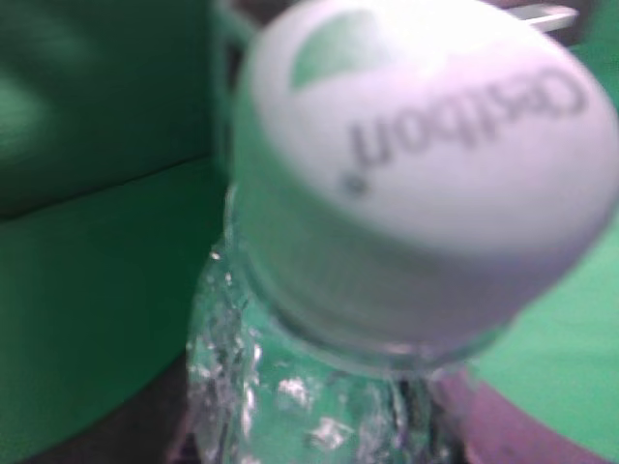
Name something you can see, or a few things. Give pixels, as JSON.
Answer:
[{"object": "water bottle", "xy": [290, 406]}, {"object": "white printed cap", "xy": [416, 174]}]

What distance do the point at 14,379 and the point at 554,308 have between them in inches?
20.23

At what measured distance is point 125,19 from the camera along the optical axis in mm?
490

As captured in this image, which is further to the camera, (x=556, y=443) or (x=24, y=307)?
(x=24, y=307)

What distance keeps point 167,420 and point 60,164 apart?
1.768ft

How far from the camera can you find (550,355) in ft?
1.50

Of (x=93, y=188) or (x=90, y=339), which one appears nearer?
(x=90, y=339)

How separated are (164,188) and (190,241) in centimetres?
10.2

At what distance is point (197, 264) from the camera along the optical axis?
0.51m

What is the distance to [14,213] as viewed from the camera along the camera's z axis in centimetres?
53.1

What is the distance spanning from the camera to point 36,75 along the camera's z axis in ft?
1.54

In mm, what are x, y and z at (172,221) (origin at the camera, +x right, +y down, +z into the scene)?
(-160, 7, 558)

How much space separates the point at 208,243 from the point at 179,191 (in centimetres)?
10.1

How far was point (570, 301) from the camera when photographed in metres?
0.51

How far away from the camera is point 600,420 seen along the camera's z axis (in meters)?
0.41

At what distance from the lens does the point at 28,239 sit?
51.8cm

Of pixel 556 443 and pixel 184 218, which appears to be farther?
pixel 184 218

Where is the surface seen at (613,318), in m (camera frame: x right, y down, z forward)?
(0.316, 0.106, 0.499)
